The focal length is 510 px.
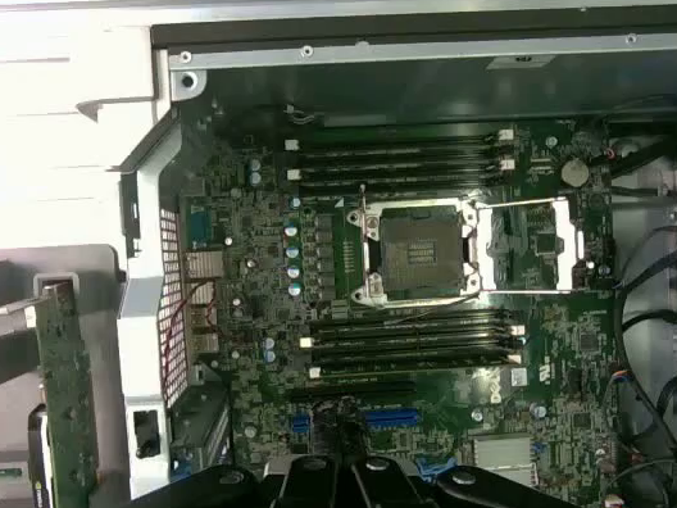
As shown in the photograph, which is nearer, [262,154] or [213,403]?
[213,403]

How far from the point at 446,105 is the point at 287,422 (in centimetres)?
24.2

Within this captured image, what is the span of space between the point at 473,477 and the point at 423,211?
274 millimetres

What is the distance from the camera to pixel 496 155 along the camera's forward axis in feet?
1.185

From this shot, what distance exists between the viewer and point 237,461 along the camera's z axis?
0.355m

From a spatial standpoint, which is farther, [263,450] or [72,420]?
[263,450]

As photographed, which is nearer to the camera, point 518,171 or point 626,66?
point 626,66

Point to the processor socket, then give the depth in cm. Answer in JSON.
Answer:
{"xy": [417, 249], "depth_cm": 36.3}

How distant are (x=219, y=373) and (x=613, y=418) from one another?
29.1 cm

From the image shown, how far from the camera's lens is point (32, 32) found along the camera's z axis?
361 mm

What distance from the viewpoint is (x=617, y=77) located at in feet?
0.932

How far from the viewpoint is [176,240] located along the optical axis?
0.311m

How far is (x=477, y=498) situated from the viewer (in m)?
0.094

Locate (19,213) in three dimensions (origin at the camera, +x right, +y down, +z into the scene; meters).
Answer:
(-0.236, -0.030, 0.361)

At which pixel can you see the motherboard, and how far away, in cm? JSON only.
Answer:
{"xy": [417, 332], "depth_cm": 36.3}

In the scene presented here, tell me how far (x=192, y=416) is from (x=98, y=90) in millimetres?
185

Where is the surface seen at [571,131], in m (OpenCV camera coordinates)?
(0.167, -0.088, 0.374)

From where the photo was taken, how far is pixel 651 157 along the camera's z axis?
39.3 cm

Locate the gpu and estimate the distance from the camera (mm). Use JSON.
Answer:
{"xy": [66, 398], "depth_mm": 303}

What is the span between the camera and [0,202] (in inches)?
14.18
